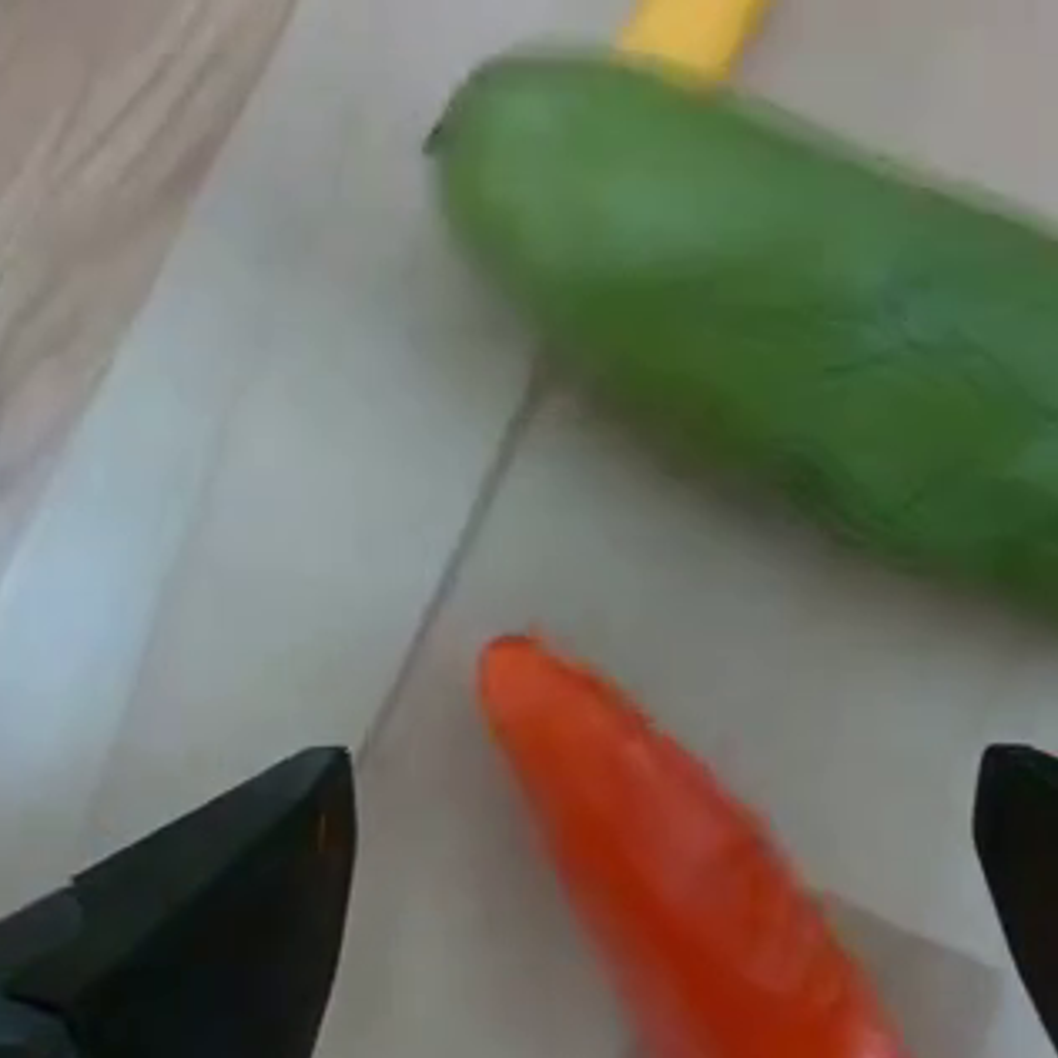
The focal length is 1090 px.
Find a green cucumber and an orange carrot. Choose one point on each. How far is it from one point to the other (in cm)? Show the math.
Green cucumber: at (1056, 470), depth ≈ 11.1 cm
Orange carrot: at (708, 922), depth ≈ 11.3 cm
Gap in the image plane ≈ 5.9 cm
Depth gap = 11.3 - 11.1 = 0.2 cm
Straight-line distance = √(gap in the image plane² + depth gap²) = √(5.9² + 0.2²) = 5.9 cm
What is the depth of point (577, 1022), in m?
0.130
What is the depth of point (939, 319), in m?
0.108
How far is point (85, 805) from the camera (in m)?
0.119
